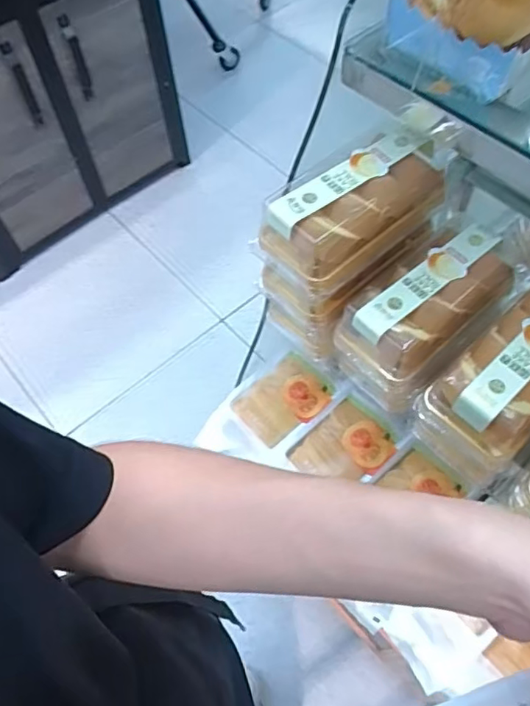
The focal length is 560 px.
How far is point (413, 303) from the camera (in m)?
0.579
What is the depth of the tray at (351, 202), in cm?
59.6
